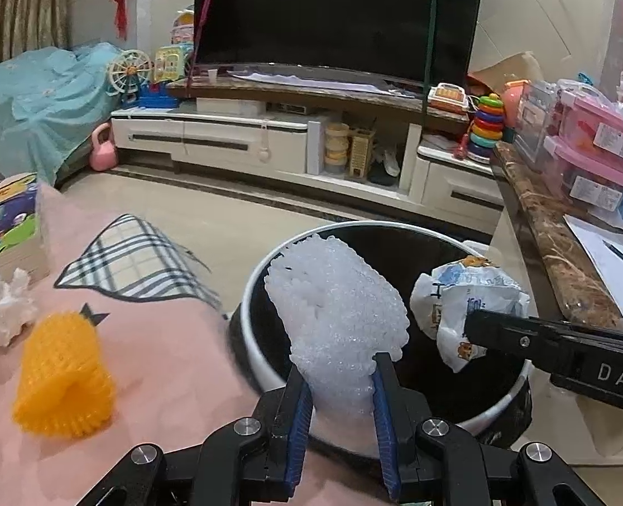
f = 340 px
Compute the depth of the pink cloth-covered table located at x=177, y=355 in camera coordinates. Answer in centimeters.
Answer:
I'd estimate 20.9 cm.
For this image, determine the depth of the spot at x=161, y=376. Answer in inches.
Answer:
The camera is 7.7 in from the spot at x=161, y=376.
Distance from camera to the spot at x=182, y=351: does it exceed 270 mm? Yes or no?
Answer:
no
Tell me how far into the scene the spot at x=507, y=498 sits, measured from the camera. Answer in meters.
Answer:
0.054 m.
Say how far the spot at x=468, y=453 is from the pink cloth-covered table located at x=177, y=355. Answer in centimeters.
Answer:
That's roughly 19.5 cm.
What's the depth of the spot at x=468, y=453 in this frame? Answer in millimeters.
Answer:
Close to 60 mm.
